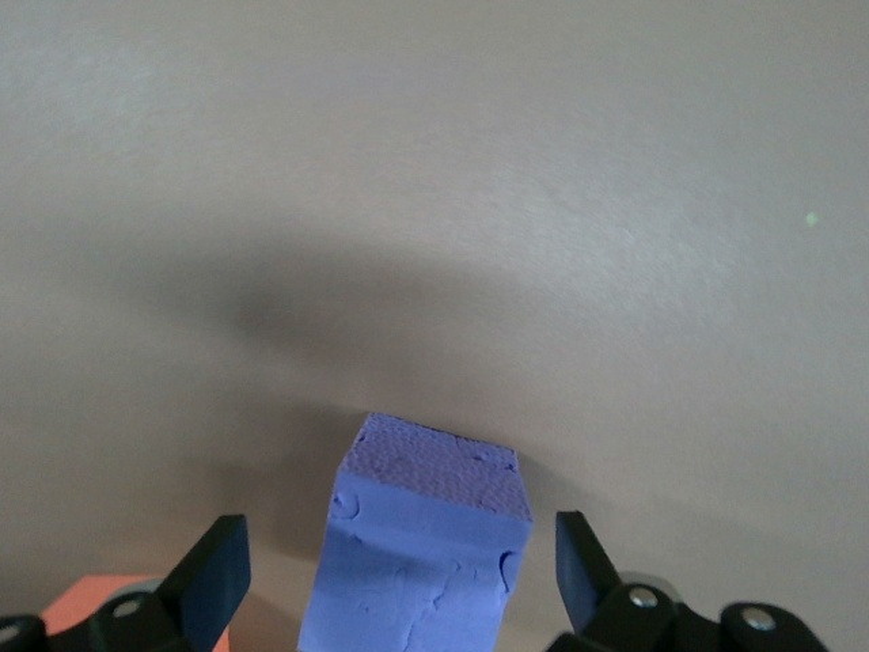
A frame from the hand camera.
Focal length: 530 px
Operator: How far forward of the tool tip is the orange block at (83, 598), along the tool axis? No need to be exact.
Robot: around 38 mm
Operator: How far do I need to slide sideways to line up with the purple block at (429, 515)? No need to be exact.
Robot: right 8 mm
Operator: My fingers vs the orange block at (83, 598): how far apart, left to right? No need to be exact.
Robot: left 130 mm
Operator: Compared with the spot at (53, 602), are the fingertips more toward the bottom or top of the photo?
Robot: top
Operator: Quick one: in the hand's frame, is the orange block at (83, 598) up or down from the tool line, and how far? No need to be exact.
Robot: down 52 mm
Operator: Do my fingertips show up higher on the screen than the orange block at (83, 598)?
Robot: yes
